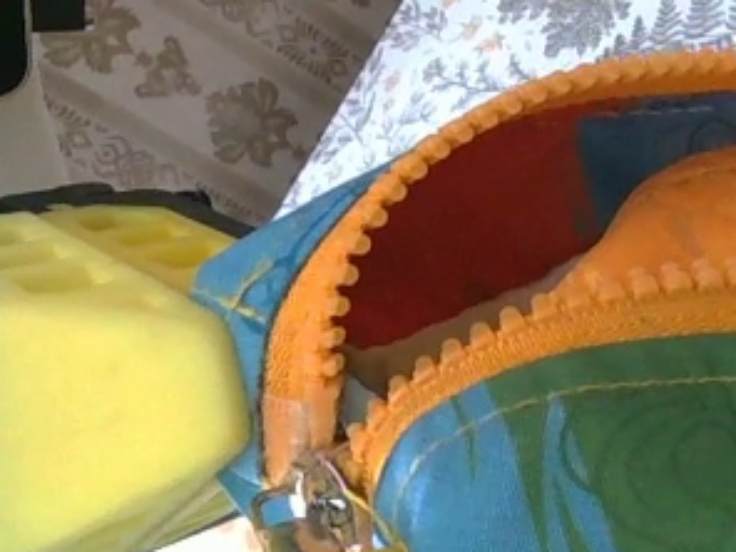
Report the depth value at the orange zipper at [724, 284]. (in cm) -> Roughly 9.1 cm from the viewpoint.
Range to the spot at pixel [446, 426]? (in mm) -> I'd estimate 84 mm.
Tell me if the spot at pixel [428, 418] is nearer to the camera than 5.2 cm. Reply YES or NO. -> NO
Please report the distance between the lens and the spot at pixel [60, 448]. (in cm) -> The camera is 11.5 cm from the spot at pixel [60, 448].
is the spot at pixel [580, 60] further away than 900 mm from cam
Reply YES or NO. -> NO
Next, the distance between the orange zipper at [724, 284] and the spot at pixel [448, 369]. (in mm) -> Around 28 mm, point to point.
